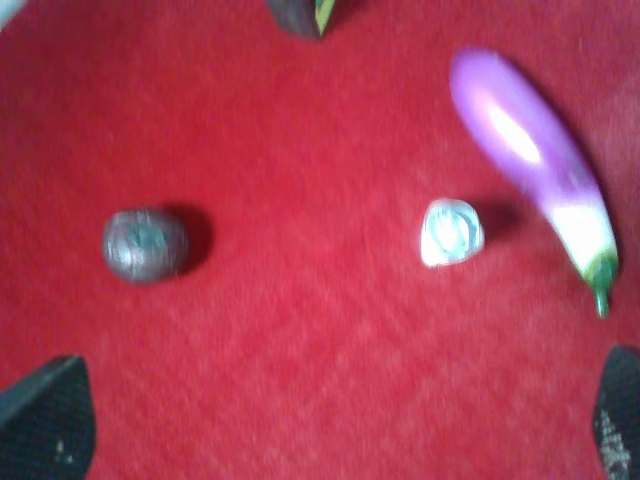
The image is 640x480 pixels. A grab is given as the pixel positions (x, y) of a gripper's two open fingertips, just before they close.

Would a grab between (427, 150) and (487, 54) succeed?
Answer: No

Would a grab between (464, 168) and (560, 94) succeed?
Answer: Yes

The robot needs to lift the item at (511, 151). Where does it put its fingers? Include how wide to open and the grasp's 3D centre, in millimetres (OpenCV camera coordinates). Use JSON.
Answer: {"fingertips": [[498, 198], [584, 137]], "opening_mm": 69, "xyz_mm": [146, -51, 413]}

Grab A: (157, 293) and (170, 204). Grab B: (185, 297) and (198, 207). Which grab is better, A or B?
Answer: A

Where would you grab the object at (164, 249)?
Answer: [[145, 298], [159, 196]]

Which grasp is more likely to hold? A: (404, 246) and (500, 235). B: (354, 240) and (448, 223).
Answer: A

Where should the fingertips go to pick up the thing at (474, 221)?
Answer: [[418, 204], [485, 263]]

